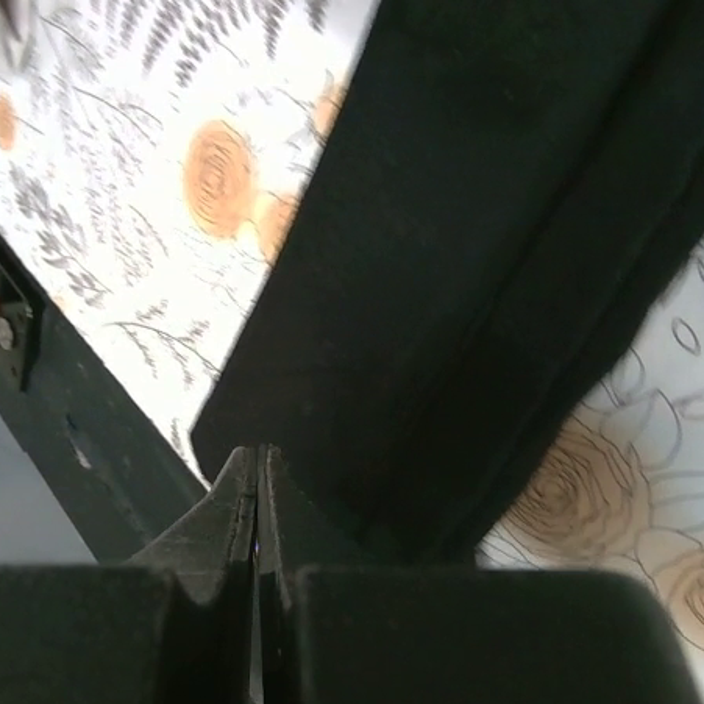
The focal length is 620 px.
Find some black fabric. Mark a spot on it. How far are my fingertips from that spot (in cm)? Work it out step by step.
Where the fingertips would meet: at (258, 460), depth: about 14.9 cm
Black fabric: at (533, 156), depth: about 13.0 cm
Ahead = object depth - fingertip depth = 13.0 - 14.9 = -1.9 cm
Right of the fingertips: about 5.9 cm
Down from the fingertips: about -6.7 cm
Distance = sqrt(ahead^2 + right^2 + down^2) = sqrt((-1.9)^2 + 5.9^2 + (-6.7)^2) = 9.1 cm
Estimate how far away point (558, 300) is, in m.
0.134
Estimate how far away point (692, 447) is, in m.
0.128
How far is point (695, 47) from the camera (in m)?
0.109
